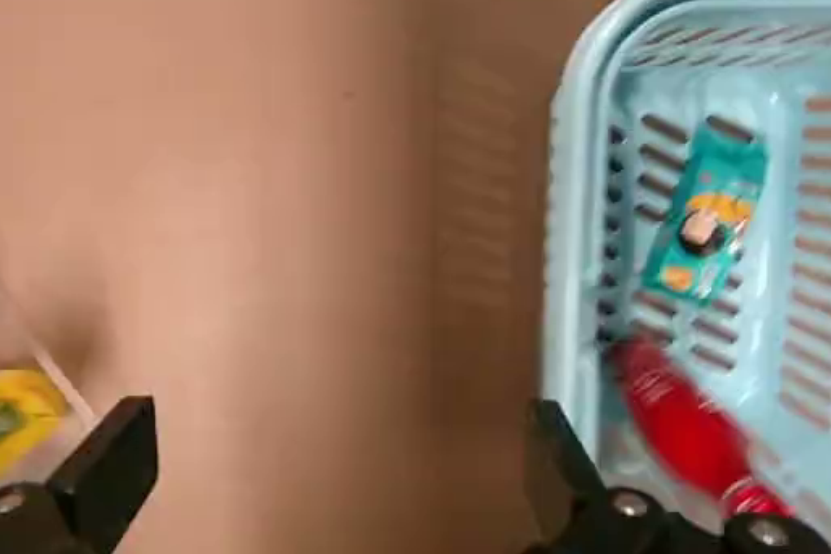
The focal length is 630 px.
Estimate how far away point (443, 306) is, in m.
0.480
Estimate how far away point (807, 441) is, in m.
0.418
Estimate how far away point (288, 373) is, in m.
0.491
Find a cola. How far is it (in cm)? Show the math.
Location: (674, 422)
Edges: (663, 469), (722, 409)
Size in pixels = √((722 - 663)² + (469 - 409)²) = 84 px
Physical size ≈ 5.1 cm
Depth = focal length · physical size / size in pixels = 630 · 5.1 / 84 = 38.2 cm
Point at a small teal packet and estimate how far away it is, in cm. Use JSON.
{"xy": [702, 230], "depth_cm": 42.5}
